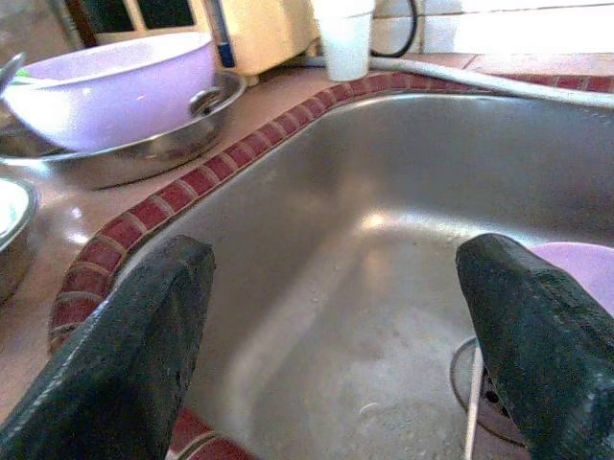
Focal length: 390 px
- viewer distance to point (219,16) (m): 0.307
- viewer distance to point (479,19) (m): 0.340
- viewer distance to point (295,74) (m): 0.372
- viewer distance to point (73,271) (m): 0.174
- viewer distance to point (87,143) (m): 0.234
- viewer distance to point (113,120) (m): 0.225
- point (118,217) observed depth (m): 0.206
